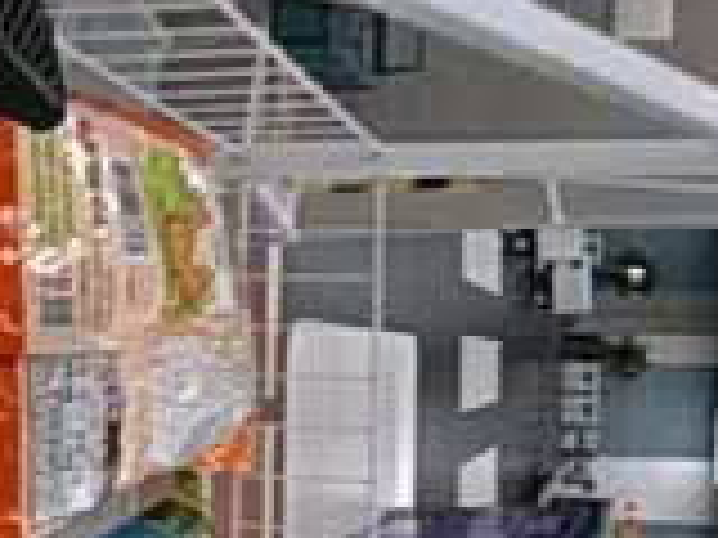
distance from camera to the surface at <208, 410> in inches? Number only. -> 16.4
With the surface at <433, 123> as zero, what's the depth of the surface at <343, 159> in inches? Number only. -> -66.9
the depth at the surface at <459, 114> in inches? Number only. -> 86.9
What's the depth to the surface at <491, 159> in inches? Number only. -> 19.7
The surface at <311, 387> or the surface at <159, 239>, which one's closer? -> surface at <159, 239>
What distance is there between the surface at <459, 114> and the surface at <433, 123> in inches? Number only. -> 2.5
